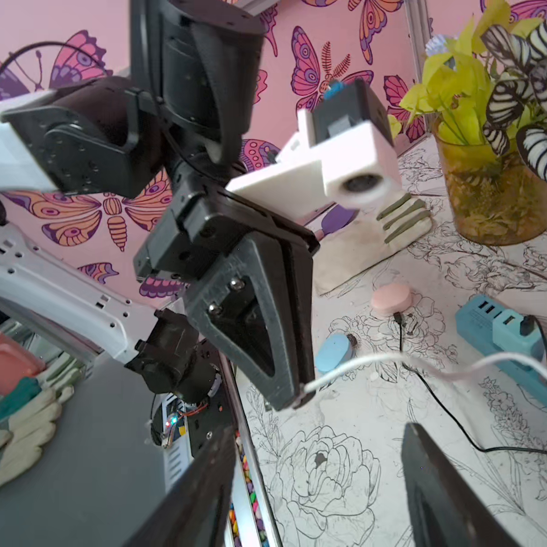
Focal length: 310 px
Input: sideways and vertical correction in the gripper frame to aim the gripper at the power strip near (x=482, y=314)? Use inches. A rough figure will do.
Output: Move 8 inches right and 5 inches down.
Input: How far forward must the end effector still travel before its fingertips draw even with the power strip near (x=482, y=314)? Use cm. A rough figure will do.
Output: Looks like 25 centimetres.
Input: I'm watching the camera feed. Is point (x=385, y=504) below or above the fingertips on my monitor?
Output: In the image, point (x=385, y=504) is below the fingertips.
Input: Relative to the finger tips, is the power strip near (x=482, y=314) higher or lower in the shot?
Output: In the shot, the power strip near (x=482, y=314) appears higher than the finger tips.
